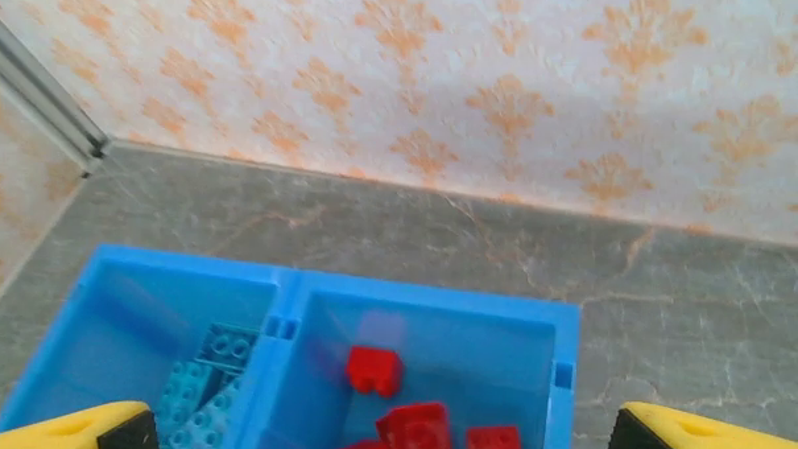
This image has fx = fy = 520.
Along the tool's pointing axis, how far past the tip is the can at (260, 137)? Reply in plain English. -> I can't answer that: there isn't a can in the photo.
